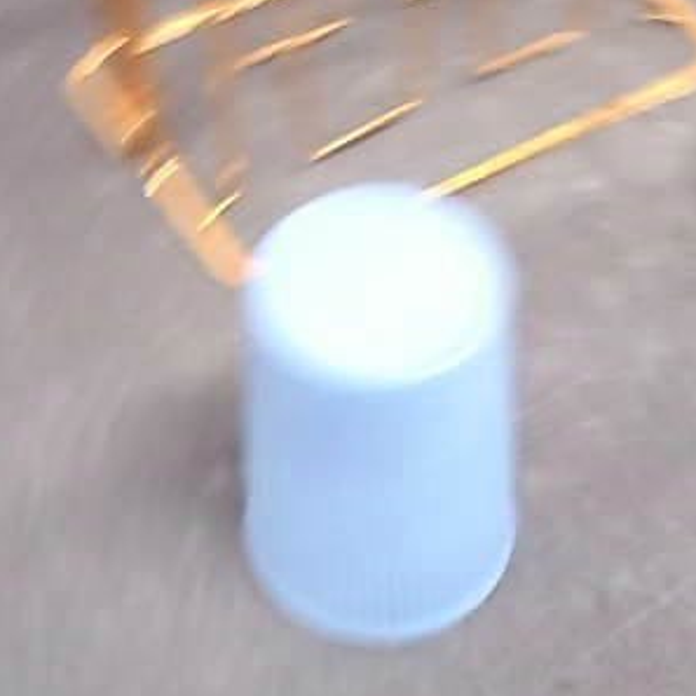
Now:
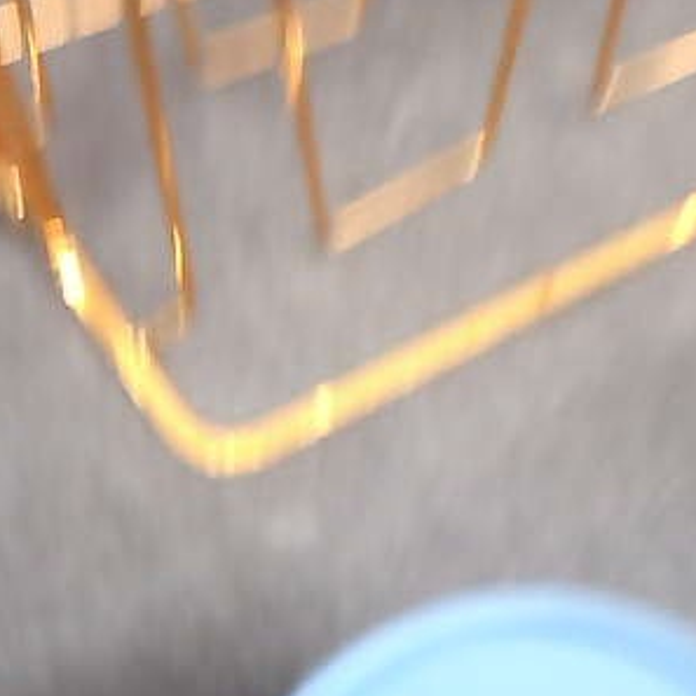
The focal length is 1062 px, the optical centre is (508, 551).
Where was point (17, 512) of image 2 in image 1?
[134, 301]
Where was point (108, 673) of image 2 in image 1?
[190, 381]
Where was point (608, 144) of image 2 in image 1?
[487, 102]
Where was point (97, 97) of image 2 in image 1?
[170, 82]
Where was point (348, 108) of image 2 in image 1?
[323, 86]
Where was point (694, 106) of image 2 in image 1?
[543, 80]
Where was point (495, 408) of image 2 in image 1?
hidden
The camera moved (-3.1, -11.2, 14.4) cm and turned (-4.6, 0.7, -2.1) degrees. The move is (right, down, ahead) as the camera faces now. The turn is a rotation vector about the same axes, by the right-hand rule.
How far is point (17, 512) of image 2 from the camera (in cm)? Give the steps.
In image 1: (134, 301)
Lens distortion: small
With the camera's turn undone = (134, 301) rotated by (4.6, -0.7, 2.1) degrees = (122, 193)
Parallax in y = 193 - 512 = -319 px
Pixels from centre = 193 - 551 = -358 px
Depth = (focal length * move down - pixels from centre * move ahead) / parallax = (1062 * (-11.2) - (-358) * 14.4) / (-319) = (-11894.4 - (-5155.2)) / (-319) = -6739.2 / (-319) = 21.1 cm
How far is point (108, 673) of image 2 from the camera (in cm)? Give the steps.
In image 1: (190, 381)
Lens distortion: small
With the camera's turn undone = (190, 381) rotated by (4.6, -0.7, 2.1) degrees = (178, 279)
Parallax in y = 279 - 673 = -394 px
Pixels from centre = 279 - 551 = -272 px
Depth = (focal length * move down - pixels from centre * move ahead) / parallax = (1062 * (-11.2) - (-272) * 14.4) / (-394) = (-11894.4 - (-3916.8)) / (-394) = -7977.6 / (-394) = 20.2 cm
